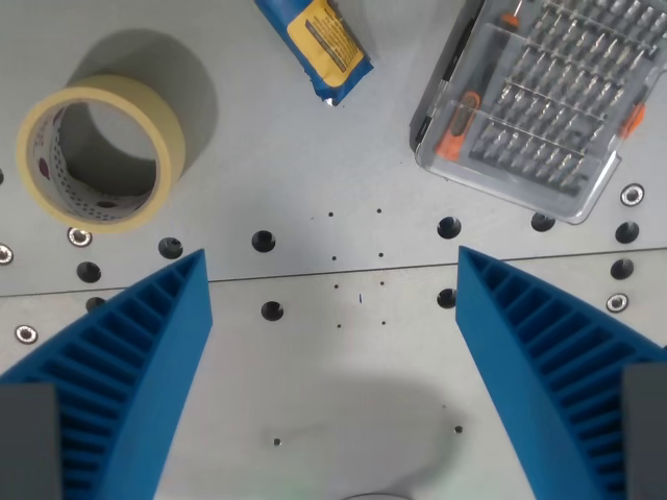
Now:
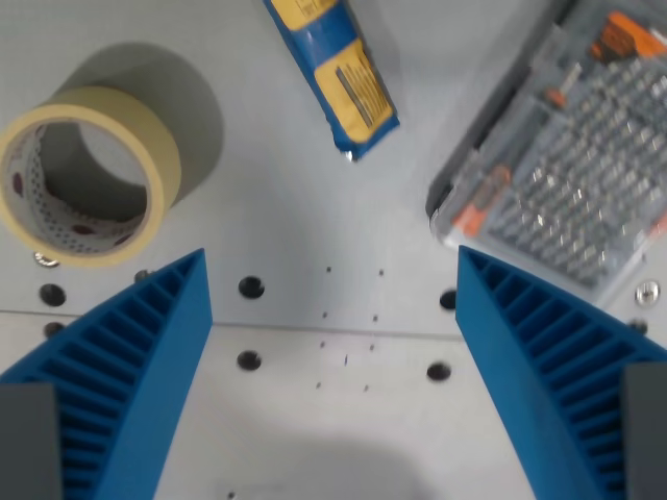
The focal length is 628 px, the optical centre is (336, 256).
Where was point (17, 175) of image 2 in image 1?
[42, 160]
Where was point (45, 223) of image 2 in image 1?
[71, 200]
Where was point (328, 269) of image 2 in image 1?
[330, 214]
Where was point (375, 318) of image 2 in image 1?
[381, 254]
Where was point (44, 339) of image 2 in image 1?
[87, 313]
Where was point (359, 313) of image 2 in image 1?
[364, 252]
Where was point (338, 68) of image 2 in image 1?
[307, 21]
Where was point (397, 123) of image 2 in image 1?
[371, 67]
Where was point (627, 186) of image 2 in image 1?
[592, 93]
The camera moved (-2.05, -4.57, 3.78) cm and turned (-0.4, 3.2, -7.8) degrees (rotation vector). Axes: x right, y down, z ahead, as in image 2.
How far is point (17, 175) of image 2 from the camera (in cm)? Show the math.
In image 1: (42, 160)
Lens distortion: small
With the camera's turn undone = (42, 160) rotated by (0.4, -3.2, 7.8) degrees = (14, 110)
Parallax in y = 110 - 175 = -65 px
Pixels from centre = 110 - 256 = -146 px
Depth = (focal length * move down - pixels from centre * move ahead) / parallax = (628 * (-4.57) - (-146) * 3.78) / (-65) = (-2869.96 - (-551.88)) / (-65) = -2318.08 / (-65) = 35.7 cm
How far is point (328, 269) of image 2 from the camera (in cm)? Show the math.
In image 1: (330, 214)
Lens distortion: small
With the camera's turn undone = (330, 214) rotated by (0.4, -3.2, 7.8) degrees = (301, 207)
Parallax in y = 207 - 269 = -62 px
Pixels from centre = 207 - 256 = -49 px
Depth = (focal length * move down - pixels from centre * move ahead) / parallax = (628 * (-4.57) - (-49) * 3.78) / (-62) = (-2869.96 - (-185.22)) / (-62) = -2684.74 / (-62) = 43.3 cm
